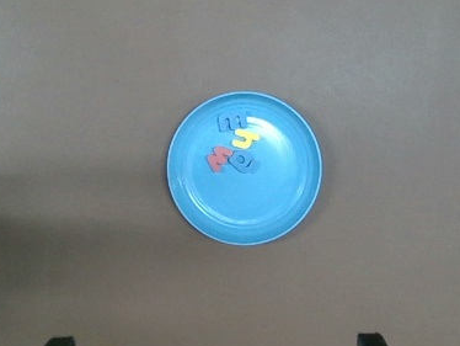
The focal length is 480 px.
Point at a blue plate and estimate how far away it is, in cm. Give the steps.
Location: (245, 153)
Opposite edges: (167, 168), (321, 168)
Size in pixels = 321 − 167 = 154 px
True size ≈ 19.7 cm
Distance = focal length × true size ÷ size in pixels = 480 × 19.7 ÷ 154 = 61.4 cm
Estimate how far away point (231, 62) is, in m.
0.614
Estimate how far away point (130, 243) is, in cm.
64.5
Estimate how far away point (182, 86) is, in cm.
62.0
